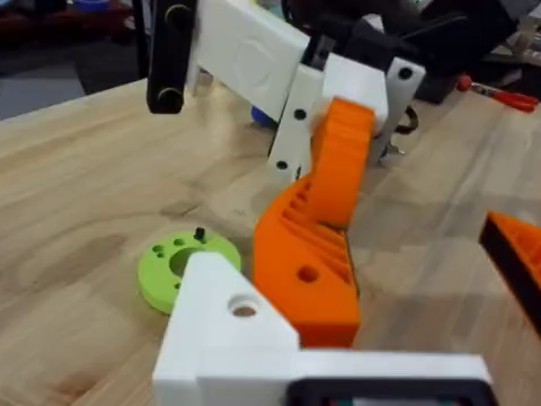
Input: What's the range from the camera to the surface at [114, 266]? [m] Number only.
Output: 0.378
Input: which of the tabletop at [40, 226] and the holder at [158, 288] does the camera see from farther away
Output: tabletop
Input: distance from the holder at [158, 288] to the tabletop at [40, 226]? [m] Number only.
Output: 0.161
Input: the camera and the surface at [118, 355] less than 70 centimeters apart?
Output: yes
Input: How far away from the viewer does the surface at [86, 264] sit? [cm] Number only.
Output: 37.7
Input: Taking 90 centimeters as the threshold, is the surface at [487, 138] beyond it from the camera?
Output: no
